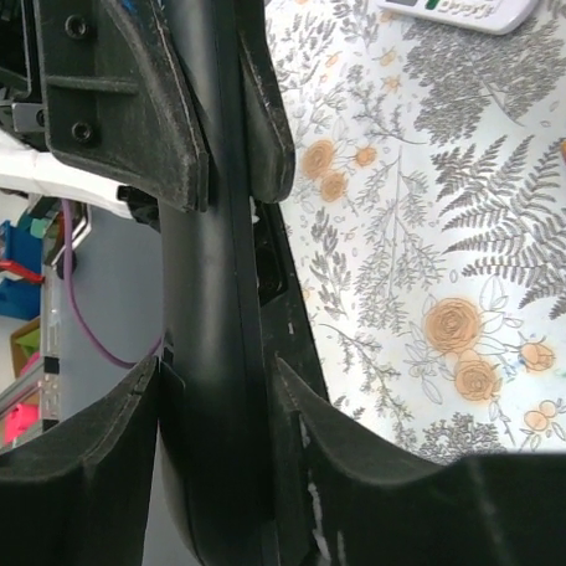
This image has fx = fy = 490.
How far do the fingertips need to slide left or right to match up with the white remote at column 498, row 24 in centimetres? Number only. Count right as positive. 19.7
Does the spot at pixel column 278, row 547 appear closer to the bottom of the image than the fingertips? yes
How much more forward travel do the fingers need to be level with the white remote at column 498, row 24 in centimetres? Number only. 28.9
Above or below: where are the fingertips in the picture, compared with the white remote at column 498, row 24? below
